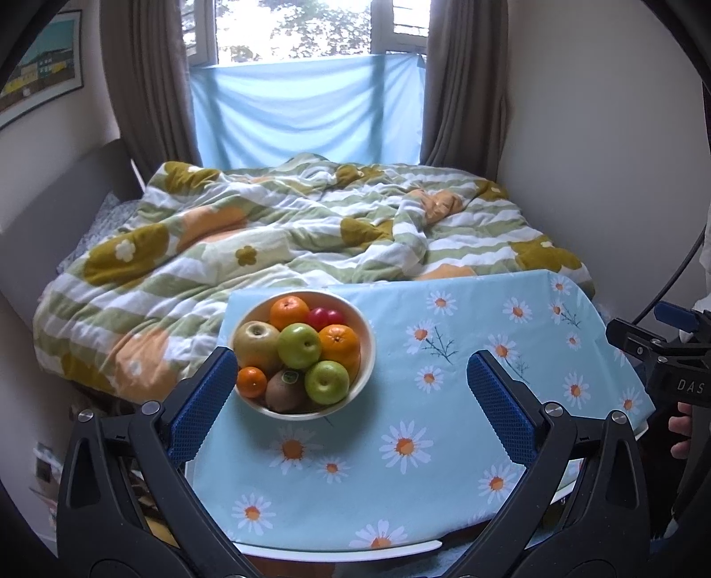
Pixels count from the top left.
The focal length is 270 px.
Question: Please give distance of the spot at column 368, row 84 from the spot at column 326, row 72. [centimeters] No need to be exact. Reply in plain English.
Answer: Somewhere around 24 cm.

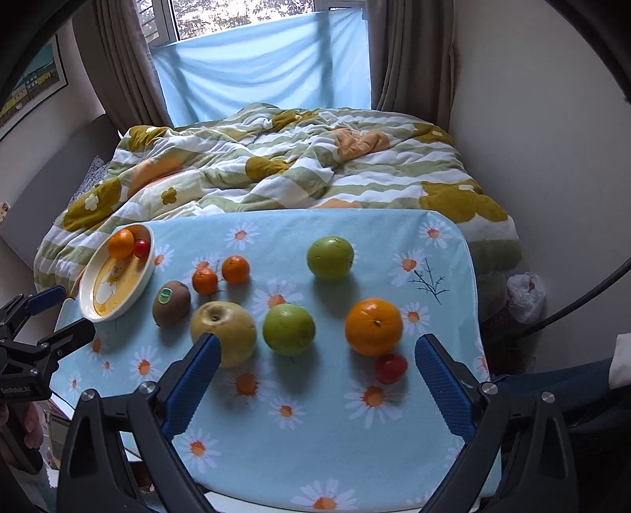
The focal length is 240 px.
Question: Please give distance of the spot at column 398, row 304 from the spot at column 154, row 188. [centimeters] No need to be exact. Reply in plain English.
Answer: Somewhere around 90 cm.

